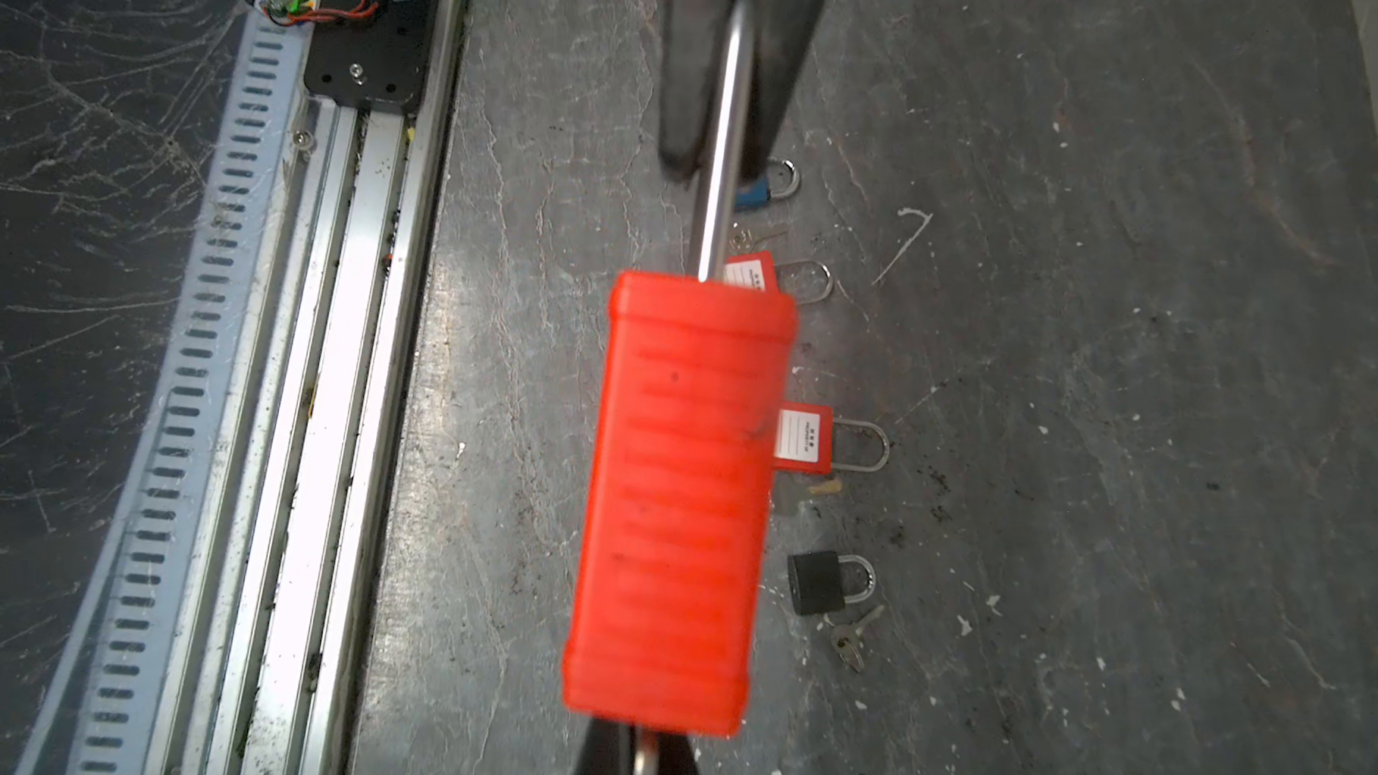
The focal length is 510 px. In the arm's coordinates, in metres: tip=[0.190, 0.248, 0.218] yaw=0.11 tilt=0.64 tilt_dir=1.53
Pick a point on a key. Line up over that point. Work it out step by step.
Key: pixel (645, 770)
Spot straight below the gripper: (591, 562)
Gap right in the picture ~ -0.001 m
Gap up in the picture ~ 0.000 m
Picture right, in the arm's axes = (cos(yaw), sin(yaw)) = (cos(0.11), sin(0.11)) = (0.994, 0.110)
Picture up, in the arm's axes = (-sin(yaw), cos(yaw)) = (-0.110, 0.994)
Move = gap right * picture right + gap up * picture up = -0.001 * (0.994, 0.110) + 0.000 * (-0.110, 0.994) = (-0.001, 0.000) m
Goal = tip + move = (0.190, 0.248) + (-0.001, 0.000) = (0.189, 0.248) m
Distance to move = sqrt((-0.001)**2 + 0.000**2) = 0.001 m
Lined up before the move (within 0.02 m)? 0.001 < 0.02, so yes
